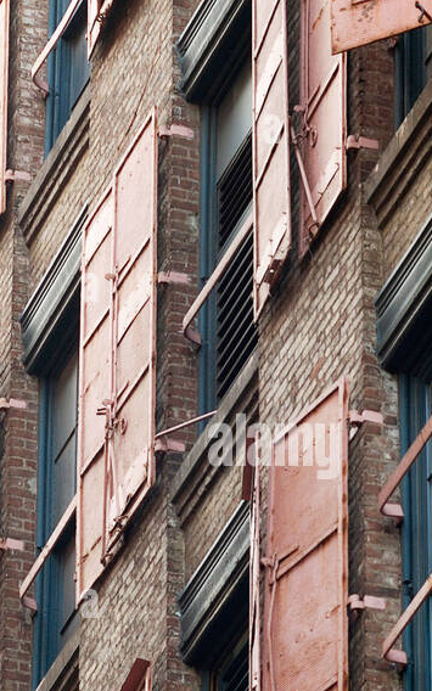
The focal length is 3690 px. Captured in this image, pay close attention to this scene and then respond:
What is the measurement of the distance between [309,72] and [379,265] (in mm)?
1580

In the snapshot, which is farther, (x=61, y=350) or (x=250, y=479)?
(x=61, y=350)

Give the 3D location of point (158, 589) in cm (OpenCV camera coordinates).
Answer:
(-35, 148, 2237)

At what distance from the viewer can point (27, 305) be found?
26796 mm

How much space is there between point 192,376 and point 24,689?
3.27 meters

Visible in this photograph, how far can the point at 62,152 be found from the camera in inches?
1043

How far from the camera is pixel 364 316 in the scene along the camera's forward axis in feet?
65.2

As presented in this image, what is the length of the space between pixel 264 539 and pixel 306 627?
0.83m

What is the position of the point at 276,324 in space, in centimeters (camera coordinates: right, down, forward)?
(35, -12, 2122)

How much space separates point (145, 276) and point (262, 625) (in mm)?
4144

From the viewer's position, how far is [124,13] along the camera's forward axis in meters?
25.6

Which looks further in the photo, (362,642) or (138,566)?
(138,566)

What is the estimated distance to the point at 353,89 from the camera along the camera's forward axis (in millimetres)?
20570

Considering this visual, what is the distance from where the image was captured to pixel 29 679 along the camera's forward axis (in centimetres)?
2514

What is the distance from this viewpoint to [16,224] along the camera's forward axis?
89.2 feet

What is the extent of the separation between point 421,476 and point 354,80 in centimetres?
251

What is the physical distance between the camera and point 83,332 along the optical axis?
24.4m

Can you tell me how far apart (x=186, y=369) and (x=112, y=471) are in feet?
2.95

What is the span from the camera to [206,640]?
21793 mm

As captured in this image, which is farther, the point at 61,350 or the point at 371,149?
the point at 61,350

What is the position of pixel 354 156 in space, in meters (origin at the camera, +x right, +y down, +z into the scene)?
(0.77, -1.04, 20.46)
